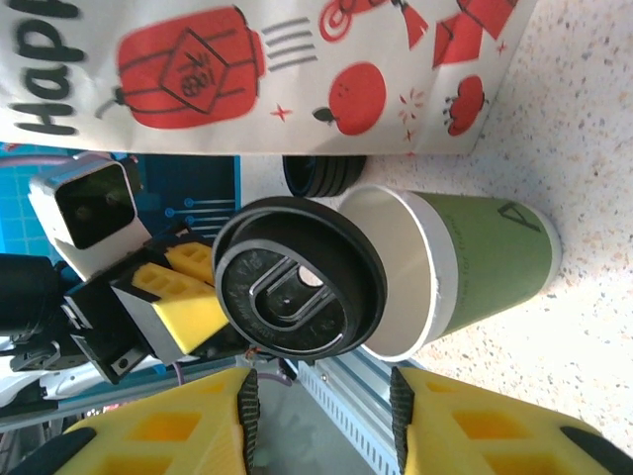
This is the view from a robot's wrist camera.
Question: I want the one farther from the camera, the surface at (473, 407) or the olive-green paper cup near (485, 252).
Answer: The olive-green paper cup near (485, 252)

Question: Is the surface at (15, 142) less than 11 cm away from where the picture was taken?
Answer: No

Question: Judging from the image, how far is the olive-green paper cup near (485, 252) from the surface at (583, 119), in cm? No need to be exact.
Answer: About 10 cm

